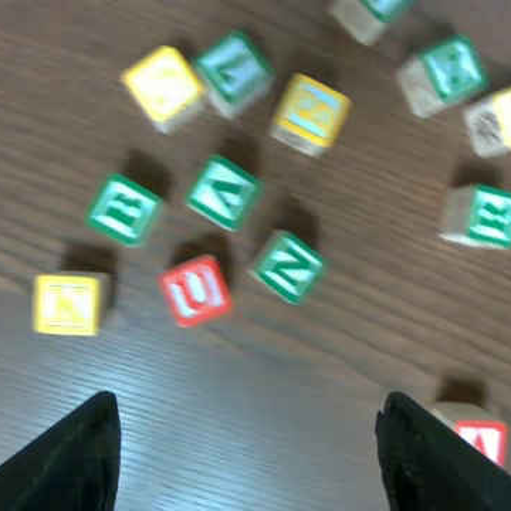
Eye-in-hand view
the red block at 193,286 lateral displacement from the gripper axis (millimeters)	left 27
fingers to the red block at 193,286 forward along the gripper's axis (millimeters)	140
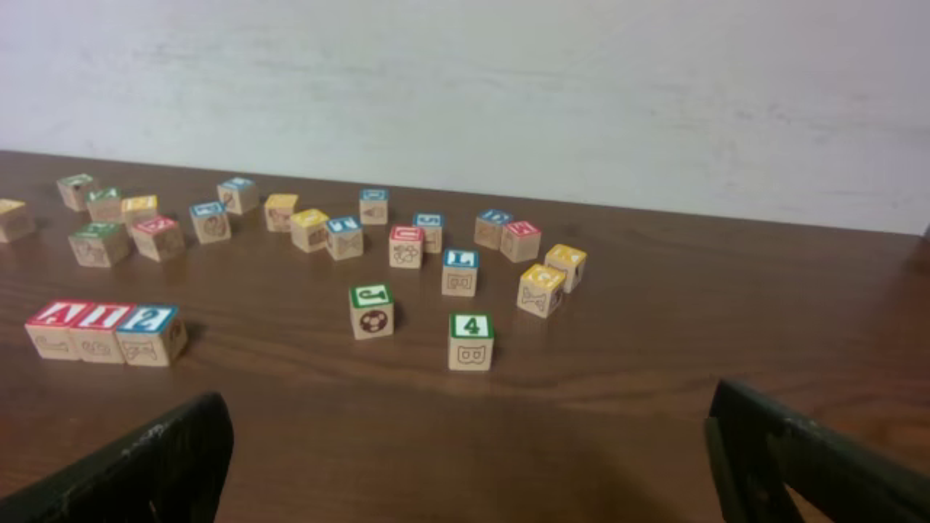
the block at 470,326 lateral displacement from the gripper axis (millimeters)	right 5
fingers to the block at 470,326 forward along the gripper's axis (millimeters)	217
